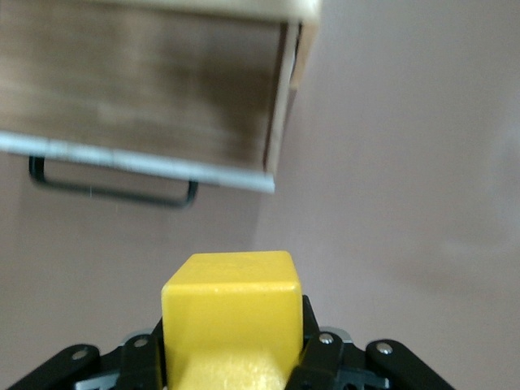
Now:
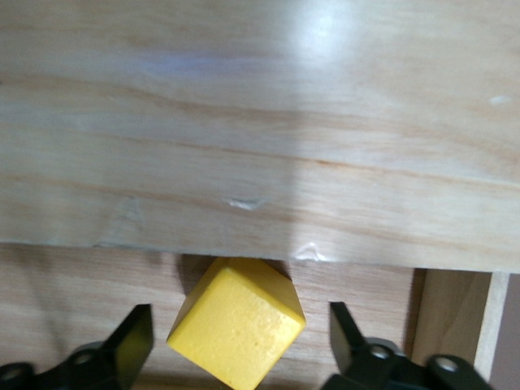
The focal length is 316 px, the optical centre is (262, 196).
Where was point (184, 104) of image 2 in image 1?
out of view
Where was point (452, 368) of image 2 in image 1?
on the gripper
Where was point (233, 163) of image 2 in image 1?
out of view
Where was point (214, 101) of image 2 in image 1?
out of view
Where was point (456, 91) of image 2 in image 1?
out of view
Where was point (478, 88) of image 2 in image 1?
out of view
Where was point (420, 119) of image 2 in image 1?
out of view
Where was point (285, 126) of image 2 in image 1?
out of view
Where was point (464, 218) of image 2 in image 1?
out of view
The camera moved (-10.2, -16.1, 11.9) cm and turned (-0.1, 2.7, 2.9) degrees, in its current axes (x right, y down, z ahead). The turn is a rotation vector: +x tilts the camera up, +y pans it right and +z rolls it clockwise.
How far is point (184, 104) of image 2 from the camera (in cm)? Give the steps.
Same point in image 1: out of view, so can't triangulate
Depth by eye ≈ 10.6 cm
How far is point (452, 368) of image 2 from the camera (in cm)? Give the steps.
Same point in image 1: it moves with the camera, so can't triangulate
Depth by eye ≈ 9.4 cm
